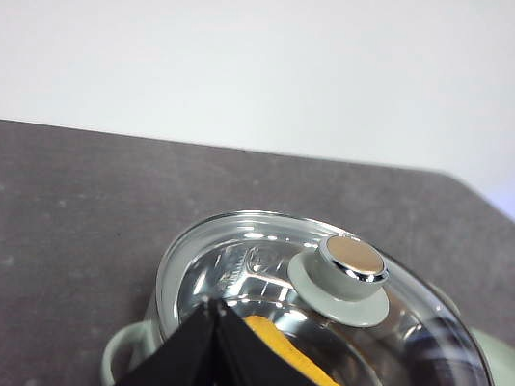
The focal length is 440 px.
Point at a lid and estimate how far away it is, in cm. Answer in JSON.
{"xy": [370, 295], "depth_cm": 28.2}
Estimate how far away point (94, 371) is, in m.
0.39
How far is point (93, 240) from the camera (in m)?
0.52
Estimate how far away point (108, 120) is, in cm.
75.6
